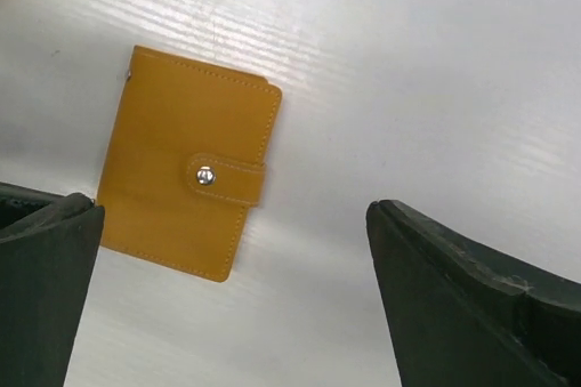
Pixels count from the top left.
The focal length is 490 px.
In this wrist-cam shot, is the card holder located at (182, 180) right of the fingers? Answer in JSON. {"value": false}
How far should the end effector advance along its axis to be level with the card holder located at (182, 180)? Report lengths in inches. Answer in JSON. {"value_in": 2.6}
